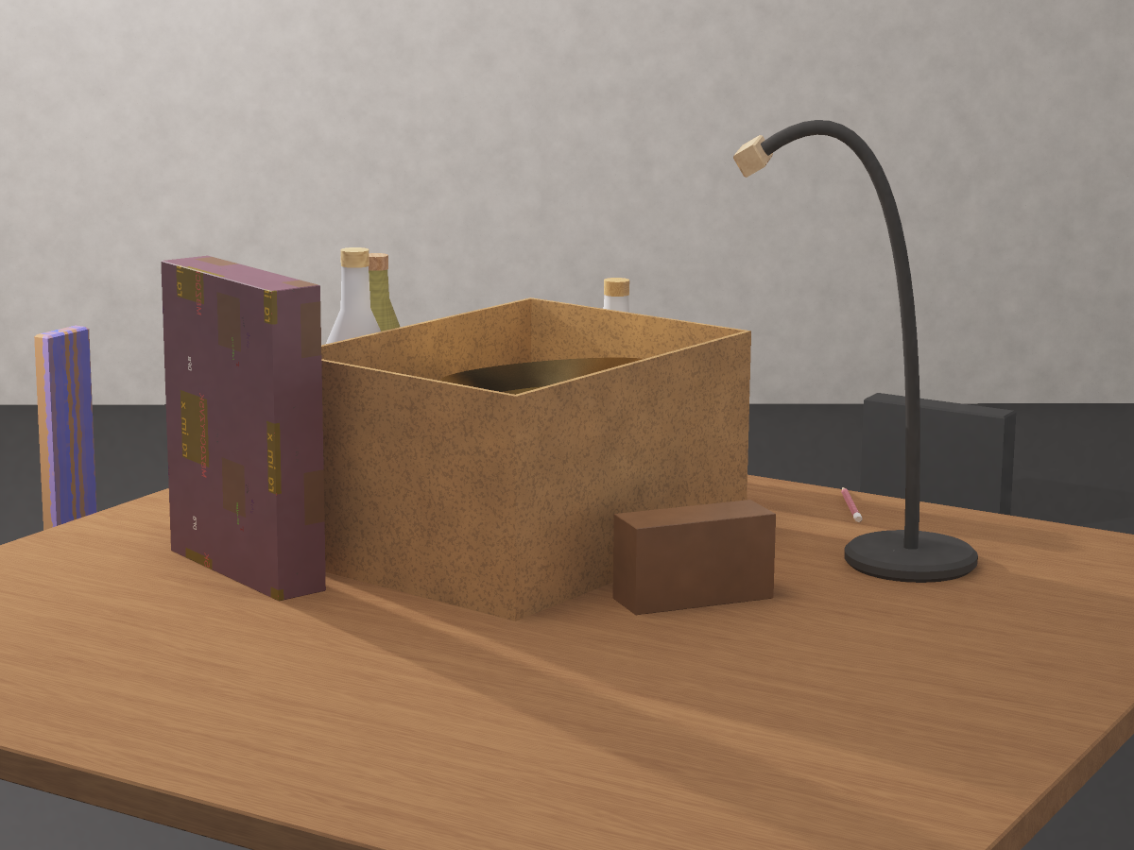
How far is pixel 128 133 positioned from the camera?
5616mm

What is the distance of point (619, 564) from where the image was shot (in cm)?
221.6

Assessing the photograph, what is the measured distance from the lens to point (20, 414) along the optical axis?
5668mm

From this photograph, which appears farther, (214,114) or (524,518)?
(214,114)

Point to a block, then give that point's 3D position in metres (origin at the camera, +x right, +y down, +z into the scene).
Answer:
(694, 556), at (0.123, 0.127, 2.200)

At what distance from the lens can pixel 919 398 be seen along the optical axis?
2.314 meters

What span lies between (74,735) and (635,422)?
2.209 ft

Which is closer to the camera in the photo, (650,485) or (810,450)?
(650,485)

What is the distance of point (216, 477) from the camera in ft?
7.493

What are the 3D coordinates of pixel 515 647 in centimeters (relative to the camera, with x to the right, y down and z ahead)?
(-4.7, 20.5, 209.8)

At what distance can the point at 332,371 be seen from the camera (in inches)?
88.92

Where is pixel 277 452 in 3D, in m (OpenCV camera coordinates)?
(-0.278, 0.027, 2.189)

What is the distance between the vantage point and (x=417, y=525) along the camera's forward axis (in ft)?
7.304

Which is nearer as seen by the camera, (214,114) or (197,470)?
(197,470)

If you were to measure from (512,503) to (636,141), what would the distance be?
361.5 centimetres

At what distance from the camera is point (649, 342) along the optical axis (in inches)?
98.66

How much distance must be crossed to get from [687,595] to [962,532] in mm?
414
